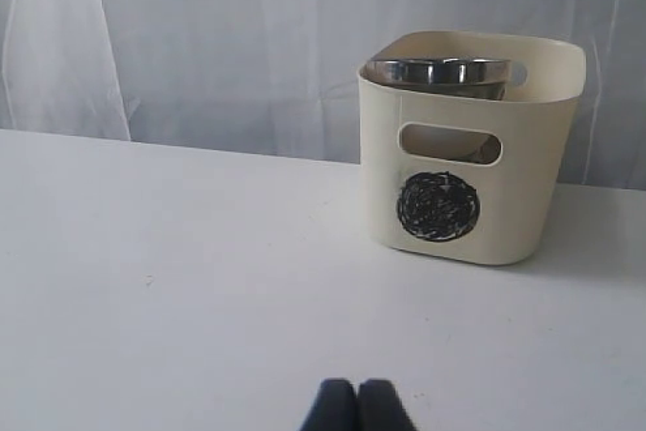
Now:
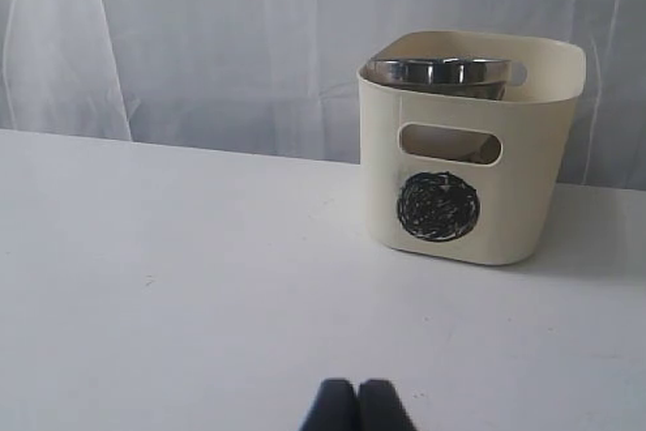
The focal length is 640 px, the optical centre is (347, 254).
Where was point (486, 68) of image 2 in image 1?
[486, 68]
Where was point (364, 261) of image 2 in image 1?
[364, 262]
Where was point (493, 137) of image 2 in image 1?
[493, 137]
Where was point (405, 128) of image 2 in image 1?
[405, 128]
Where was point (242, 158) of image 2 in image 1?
[241, 159]
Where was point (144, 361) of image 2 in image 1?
[143, 361]
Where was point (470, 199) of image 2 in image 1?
[470, 199]
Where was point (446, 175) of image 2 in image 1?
[446, 175]
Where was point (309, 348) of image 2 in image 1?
[309, 348]
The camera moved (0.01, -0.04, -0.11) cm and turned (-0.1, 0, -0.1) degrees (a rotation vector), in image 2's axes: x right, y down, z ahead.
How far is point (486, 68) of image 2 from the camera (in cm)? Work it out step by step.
In image 1: (486, 68)
Lens distortion: small
Without the rotation = (486, 68) rotated by (0.1, 0, 0.1) degrees = (486, 67)
Disparity in y = 67 − 68 = -1 px, too small to triangulate
Depth ≈ 68.7 cm
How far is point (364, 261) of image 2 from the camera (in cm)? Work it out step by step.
In image 1: (364, 262)
Lens distortion: small
Without the rotation = (364, 262) rotated by (0.1, 0, 0.1) degrees = (364, 261)
Disparity in x = 364 − 364 = 0 px, too small to triangulate
Depth ≈ 59.5 cm
